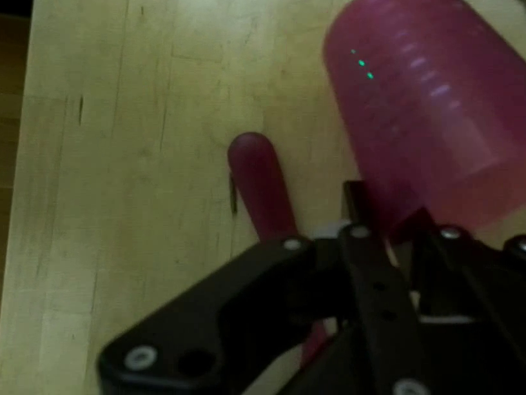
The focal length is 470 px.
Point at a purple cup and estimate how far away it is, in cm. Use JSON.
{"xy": [441, 91], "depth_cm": 14.3}
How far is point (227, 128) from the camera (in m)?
0.221
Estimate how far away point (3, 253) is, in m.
1.144
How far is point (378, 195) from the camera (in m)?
0.154
